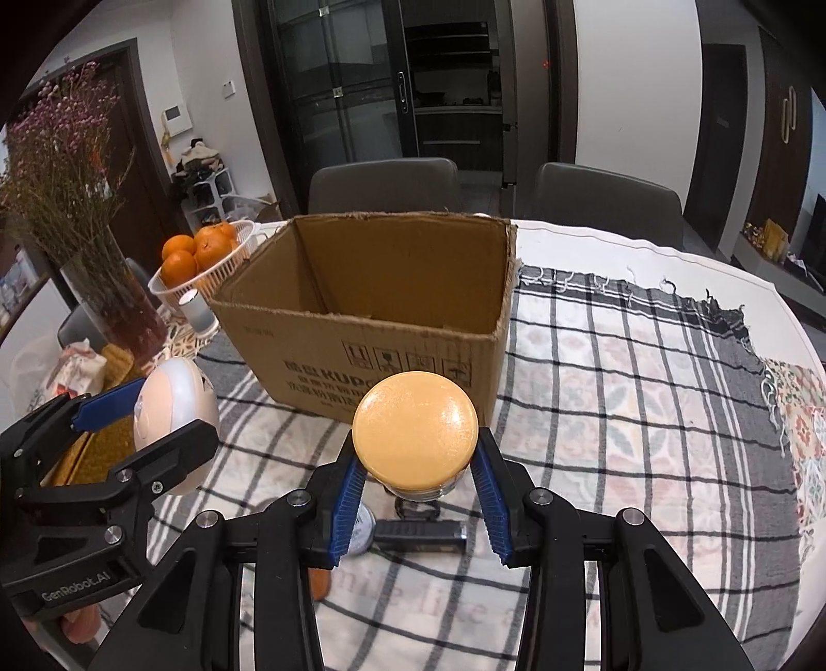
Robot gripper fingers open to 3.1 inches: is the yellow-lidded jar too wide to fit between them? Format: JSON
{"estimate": false}
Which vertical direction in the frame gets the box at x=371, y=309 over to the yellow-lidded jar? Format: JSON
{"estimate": "down"}
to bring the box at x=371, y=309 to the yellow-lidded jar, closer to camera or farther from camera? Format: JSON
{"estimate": "closer"}
